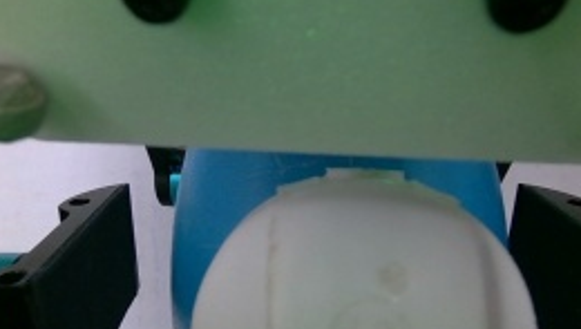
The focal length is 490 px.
<question>Depth to the point at (99, 276), please.</question>
<answer>approximately 0.089 m</answer>
<question>What's the additional depth of the point at (546, 168) compared with the point at (566, 276)?</question>
<answer>approximately 0.186 m</answer>
<question>How far is the point at (34, 233) to the point at (3, 265)?</question>
<answer>approximately 0.235 m</answer>
<question>Work out how far the point at (546, 168) is from the point at (50, 305).</question>
<answer>approximately 0.273 m</answer>
